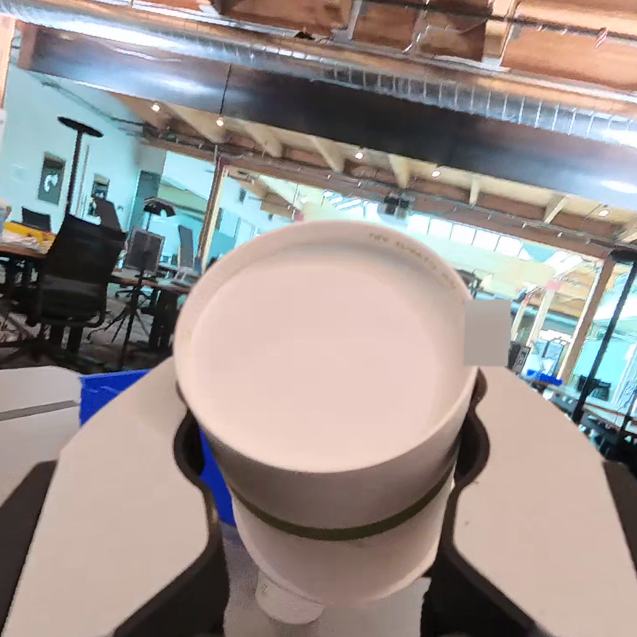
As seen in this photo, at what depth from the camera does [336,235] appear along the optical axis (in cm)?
11.3

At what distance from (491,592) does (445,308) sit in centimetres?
5.5

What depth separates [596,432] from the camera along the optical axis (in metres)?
3.50

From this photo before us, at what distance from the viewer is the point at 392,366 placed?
90mm

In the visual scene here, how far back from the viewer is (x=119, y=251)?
10.466 feet

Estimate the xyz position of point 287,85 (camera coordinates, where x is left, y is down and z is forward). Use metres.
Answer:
(0.247, -2.027, 4.705)

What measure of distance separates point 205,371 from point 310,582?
0.238ft

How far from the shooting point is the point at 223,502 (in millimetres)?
500

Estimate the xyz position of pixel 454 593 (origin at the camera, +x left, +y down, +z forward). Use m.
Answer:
(-0.021, 0.042, 0.065)

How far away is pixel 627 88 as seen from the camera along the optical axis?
12.437 ft

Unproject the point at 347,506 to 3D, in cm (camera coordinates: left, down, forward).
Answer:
(-0.6, 3.8, 8.9)

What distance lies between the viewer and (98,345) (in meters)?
4.29

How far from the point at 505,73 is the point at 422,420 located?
4316 millimetres

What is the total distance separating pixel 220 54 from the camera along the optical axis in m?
4.38

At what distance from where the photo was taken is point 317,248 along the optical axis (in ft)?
0.36
